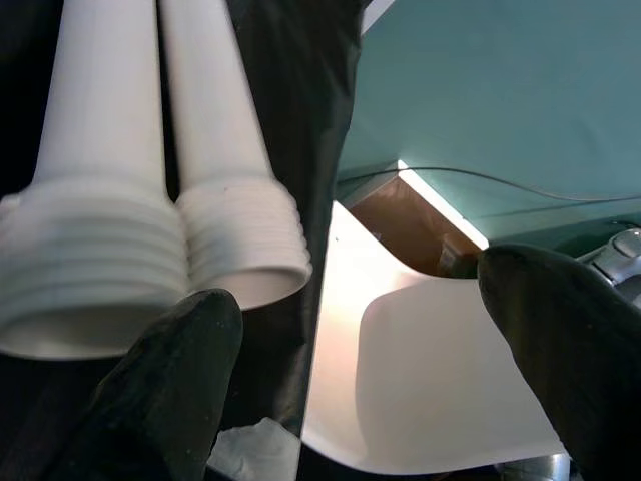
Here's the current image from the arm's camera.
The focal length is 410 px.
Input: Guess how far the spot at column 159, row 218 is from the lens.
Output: Around 4.2 inches.
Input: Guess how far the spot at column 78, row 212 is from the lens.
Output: Around 3.7 inches.
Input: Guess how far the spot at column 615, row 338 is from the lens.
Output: Around 2.4 inches.
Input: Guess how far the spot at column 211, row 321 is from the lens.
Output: Around 3.4 inches.
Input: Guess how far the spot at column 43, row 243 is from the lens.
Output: Around 3.6 inches.
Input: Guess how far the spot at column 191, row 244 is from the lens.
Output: Around 4.6 inches.
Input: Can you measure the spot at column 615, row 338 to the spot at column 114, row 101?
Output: Around 5.2 inches.
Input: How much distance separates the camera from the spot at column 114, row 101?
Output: Around 4.7 inches.
